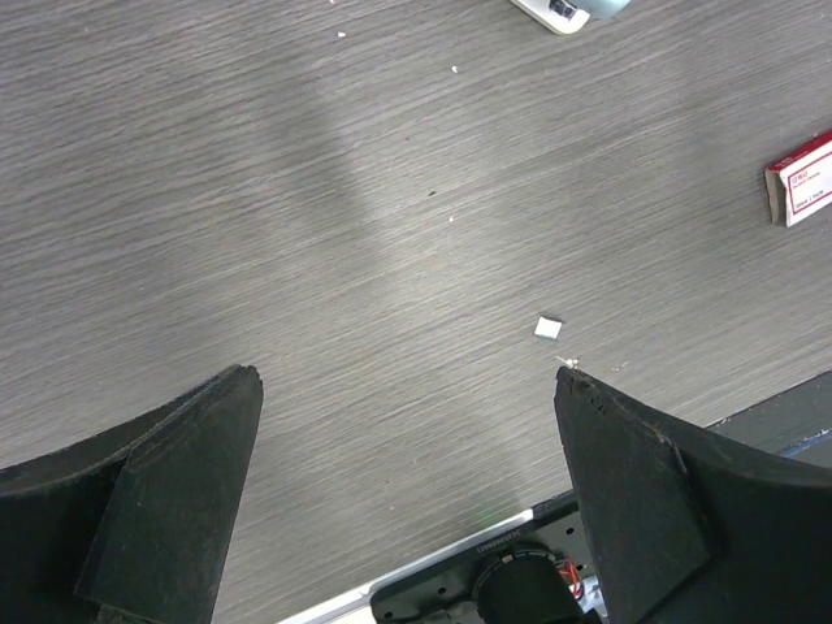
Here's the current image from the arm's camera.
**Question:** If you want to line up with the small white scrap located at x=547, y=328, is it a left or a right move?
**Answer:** Right

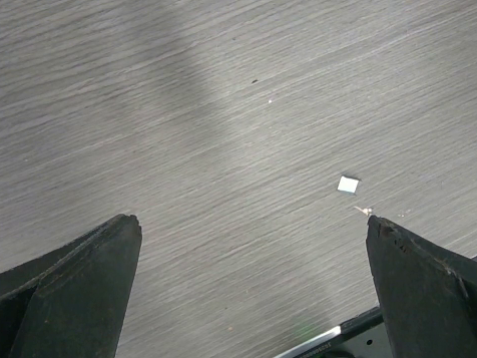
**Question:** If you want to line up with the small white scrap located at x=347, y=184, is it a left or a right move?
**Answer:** Right

